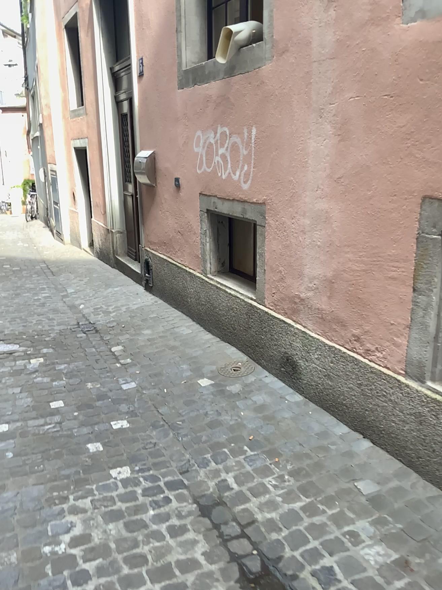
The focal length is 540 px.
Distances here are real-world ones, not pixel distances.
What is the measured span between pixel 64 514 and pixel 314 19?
2.56m

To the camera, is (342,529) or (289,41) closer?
(342,529)

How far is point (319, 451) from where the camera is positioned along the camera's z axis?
2.58m

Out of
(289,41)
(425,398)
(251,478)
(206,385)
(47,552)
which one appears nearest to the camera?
(47,552)

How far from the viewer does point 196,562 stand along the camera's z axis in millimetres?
1962

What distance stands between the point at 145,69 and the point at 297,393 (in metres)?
3.37

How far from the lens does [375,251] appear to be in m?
2.47

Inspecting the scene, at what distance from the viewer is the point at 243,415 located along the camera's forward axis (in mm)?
2995

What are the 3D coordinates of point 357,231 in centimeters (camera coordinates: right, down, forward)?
(65, -30, 256)

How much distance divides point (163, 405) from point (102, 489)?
2.79ft

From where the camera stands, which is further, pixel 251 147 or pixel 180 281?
pixel 180 281

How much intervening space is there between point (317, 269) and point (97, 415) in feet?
4.90

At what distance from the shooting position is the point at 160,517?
2207 mm

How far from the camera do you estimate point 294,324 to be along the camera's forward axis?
3190 millimetres

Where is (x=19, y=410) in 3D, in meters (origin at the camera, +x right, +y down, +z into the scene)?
(-1.18, 0.68, 3.15)

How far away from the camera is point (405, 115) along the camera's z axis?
2183 mm

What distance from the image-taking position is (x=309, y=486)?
2.34m

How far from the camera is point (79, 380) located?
11.8 feet

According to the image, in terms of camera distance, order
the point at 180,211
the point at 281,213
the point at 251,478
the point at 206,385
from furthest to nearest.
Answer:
1. the point at 180,211
2. the point at 206,385
3. the point at 281,213
4. the point at 251,478

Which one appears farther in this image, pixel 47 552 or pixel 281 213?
pixel 281 213

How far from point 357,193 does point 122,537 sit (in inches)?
71.0

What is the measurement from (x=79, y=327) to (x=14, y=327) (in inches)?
22.8

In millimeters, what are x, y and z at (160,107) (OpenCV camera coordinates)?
(-540, -1680, 4816)
